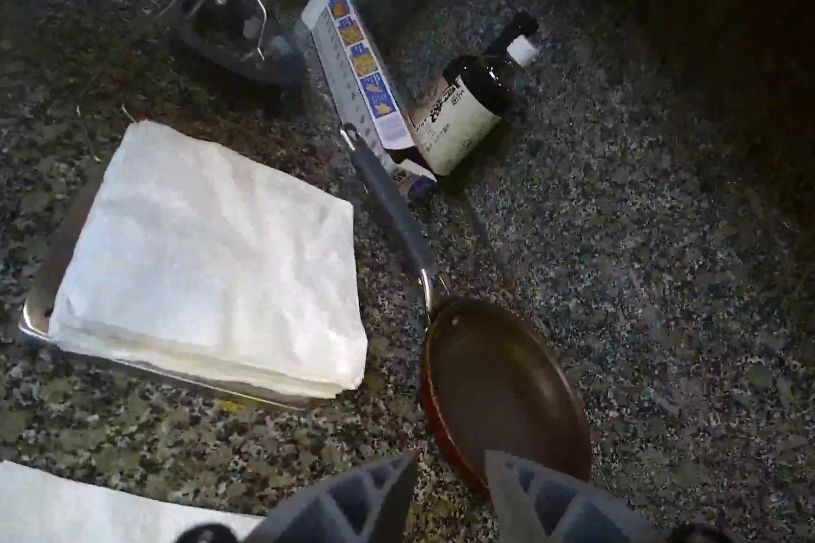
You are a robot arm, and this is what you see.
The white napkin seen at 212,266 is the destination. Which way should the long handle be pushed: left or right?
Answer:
left
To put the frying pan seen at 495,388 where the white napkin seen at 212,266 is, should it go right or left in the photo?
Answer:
left
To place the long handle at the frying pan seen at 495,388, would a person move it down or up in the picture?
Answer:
down
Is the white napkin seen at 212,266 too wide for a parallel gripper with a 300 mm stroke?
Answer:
nope
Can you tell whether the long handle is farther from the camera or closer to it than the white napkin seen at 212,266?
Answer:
farther
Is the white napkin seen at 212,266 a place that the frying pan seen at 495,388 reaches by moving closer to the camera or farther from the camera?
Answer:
closer
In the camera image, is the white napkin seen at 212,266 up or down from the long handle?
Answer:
down
